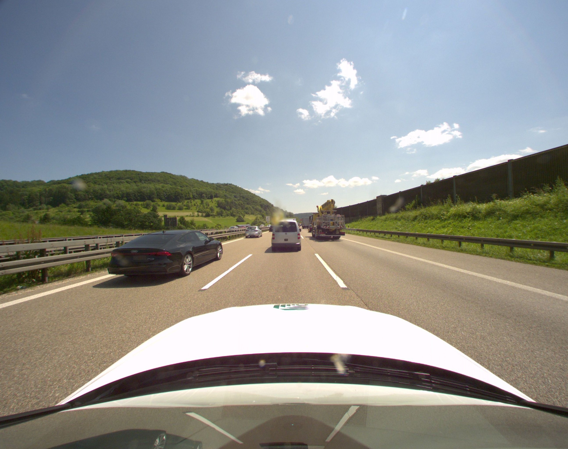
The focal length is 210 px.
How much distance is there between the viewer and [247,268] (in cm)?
753

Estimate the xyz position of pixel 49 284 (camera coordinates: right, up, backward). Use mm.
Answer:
(-6764, -1717, -6026)

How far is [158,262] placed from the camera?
17.6 feet

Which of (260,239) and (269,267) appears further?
(260,239)

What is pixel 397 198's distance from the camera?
1225 inches

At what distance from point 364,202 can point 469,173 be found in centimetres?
2536

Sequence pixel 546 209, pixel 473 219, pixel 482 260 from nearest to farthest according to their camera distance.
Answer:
pixel 482 260
pixel 546 209
pixel 473 219

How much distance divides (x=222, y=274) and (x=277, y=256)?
12.2 ft

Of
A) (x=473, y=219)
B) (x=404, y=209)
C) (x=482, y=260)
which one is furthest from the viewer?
(x=404, y=209)

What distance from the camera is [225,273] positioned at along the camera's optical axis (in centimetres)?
668

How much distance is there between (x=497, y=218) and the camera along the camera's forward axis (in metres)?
13.7

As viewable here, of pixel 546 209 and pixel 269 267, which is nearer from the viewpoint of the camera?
pixel 269 267

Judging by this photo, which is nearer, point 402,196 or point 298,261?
point 298,261

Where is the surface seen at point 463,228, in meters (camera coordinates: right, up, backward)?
(12.69, -0.39, -15.39)

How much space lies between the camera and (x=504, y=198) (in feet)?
45.5

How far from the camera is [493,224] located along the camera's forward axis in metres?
13.4

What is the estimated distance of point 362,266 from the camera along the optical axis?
24.2 feet

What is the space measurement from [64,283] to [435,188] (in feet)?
93.8

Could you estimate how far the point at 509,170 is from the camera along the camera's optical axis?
15.5 metres

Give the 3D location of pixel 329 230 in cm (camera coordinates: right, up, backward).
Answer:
(400, -70, -2043)

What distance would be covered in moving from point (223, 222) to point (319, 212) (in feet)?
36.7

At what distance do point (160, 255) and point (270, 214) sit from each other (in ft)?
198

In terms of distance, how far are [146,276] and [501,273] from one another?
9.60 metres
